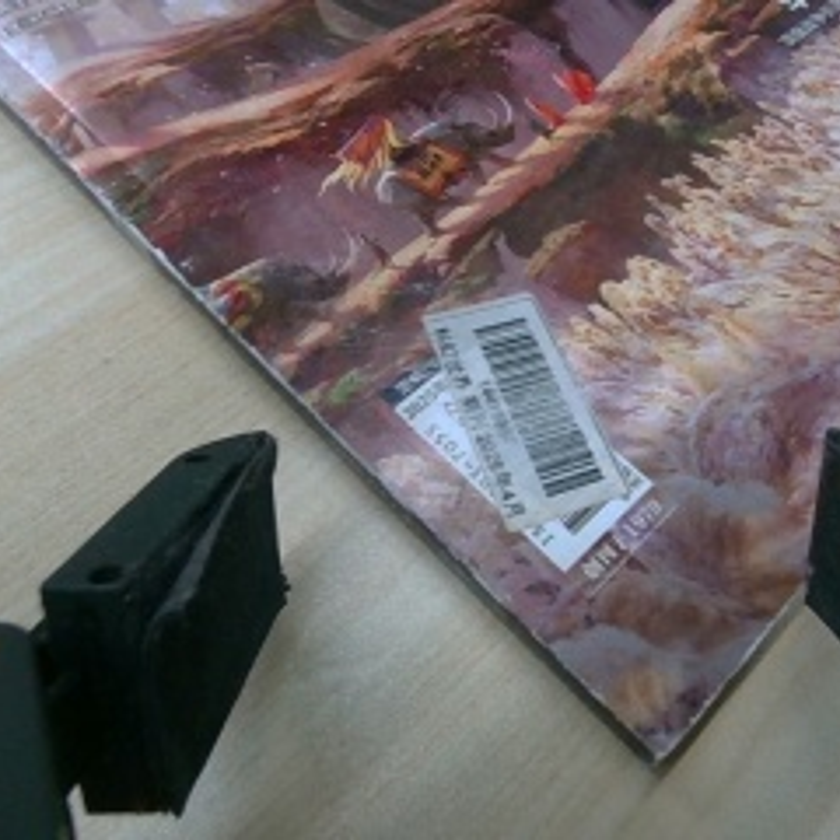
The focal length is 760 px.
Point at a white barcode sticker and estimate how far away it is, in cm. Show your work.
Position in the image: (551, 474)
Edge pixels: (466, 436), (572, 383)
Apparent size = √((572 − 466)² + (436 − 383)²) = 119 px
Actual size ≈ 1.9 cm
Depth = focal length × actual size / apparent size = 760 × 1.9 / 119 = 12.1 cm
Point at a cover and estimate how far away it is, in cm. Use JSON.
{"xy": [603, 239], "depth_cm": 13.7}
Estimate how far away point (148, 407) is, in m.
0.121
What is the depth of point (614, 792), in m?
0.097
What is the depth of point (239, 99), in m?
0.149
